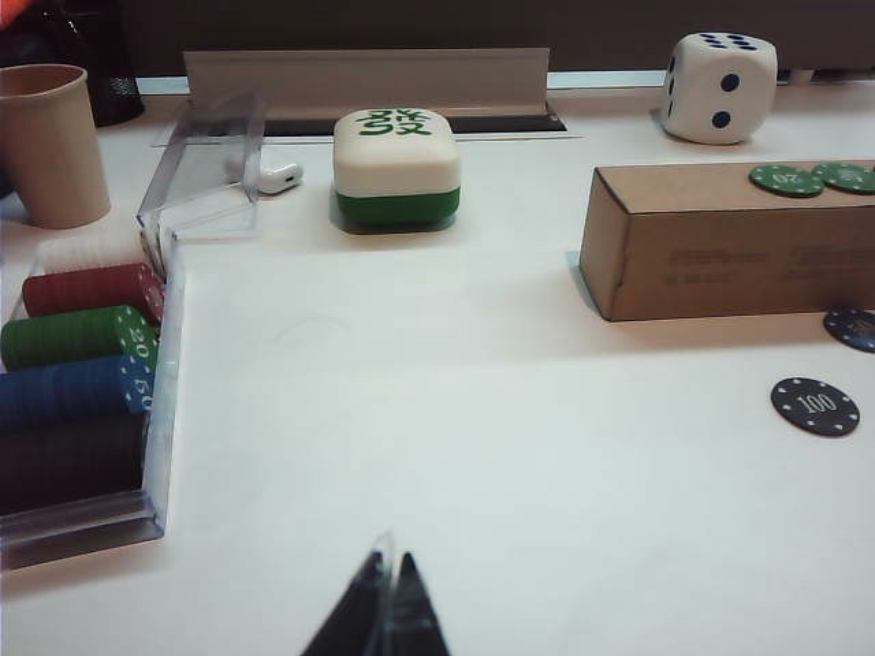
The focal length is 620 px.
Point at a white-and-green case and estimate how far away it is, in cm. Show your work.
Location: (398, 170)
Edge pixels: (334, 170), (460, 170)
Size in pixels = 460 - 334 = 126 px
Physical size: about 8.4 cm
Distance from the camera = focal length * physical size / size in pixels = 620 * 8.4 / 126 = 41.3 cm
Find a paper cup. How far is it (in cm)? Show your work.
Location: (54, 144)
Edge pixels: (33, 64), (63, 228)
Size in pixels = sqrt((63 - 33)^2 + (228 - 64)^2) = 167 px
Physical size: about 11.1 cm
Distance from the camera = focal length * physical size / size in pixels = 620 * 11.1 / 167 = 41.2 cm
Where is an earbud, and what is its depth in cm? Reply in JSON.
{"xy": [280, 176], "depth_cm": 48.0}
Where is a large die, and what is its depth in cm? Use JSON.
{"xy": [721, 85], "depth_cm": 55.0}
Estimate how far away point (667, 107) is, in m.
0.596
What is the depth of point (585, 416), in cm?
29.5
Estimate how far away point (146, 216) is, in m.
0.433
